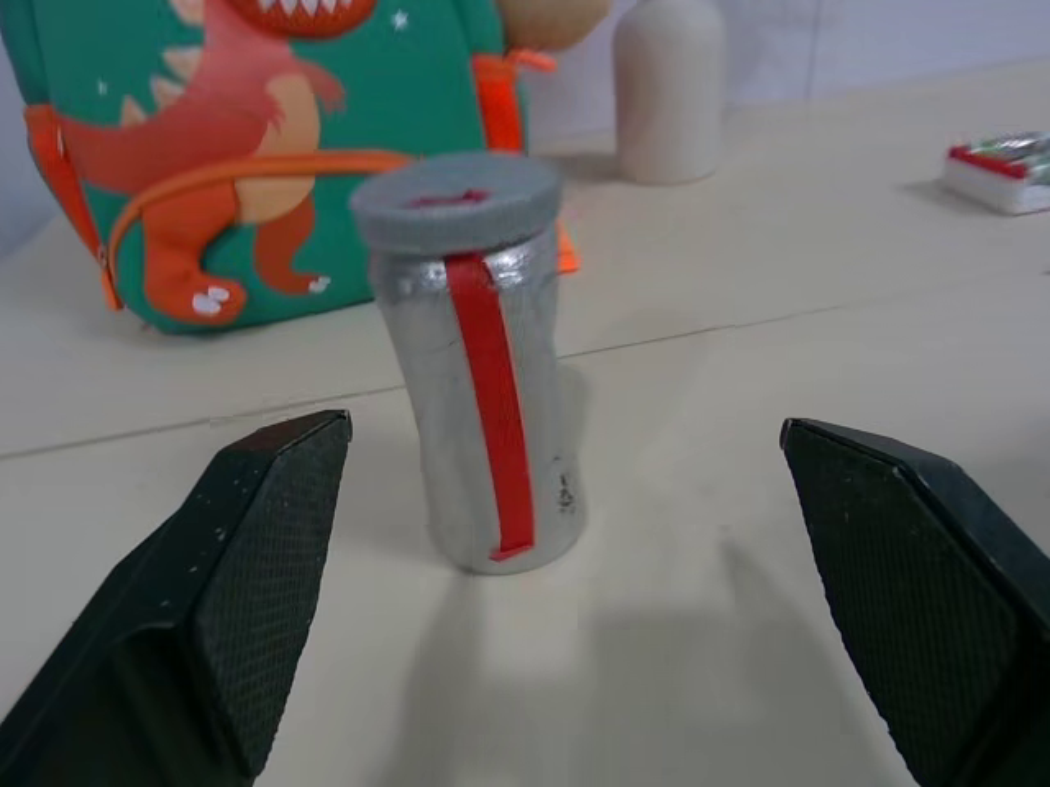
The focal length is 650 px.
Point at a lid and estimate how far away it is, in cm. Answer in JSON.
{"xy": [453, 204], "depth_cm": 13.6}
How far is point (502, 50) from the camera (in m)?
0.333
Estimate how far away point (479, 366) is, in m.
0.150
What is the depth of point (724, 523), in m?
0.190
